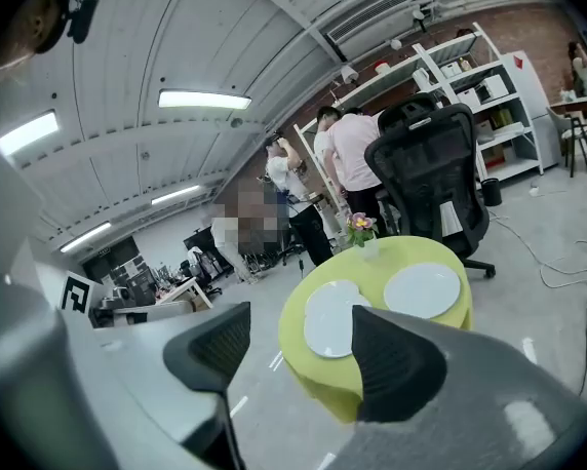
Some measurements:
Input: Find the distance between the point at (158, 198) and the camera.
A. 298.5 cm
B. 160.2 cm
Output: A.
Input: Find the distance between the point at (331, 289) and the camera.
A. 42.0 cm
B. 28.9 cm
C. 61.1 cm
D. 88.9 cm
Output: A.
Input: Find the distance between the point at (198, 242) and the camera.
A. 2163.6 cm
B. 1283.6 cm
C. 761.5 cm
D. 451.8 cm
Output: D.
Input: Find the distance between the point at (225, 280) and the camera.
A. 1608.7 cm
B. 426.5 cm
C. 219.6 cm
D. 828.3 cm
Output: B.
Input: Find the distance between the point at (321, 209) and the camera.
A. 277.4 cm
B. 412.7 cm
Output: A.
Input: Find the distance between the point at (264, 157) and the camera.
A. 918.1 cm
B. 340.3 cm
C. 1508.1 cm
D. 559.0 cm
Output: B.
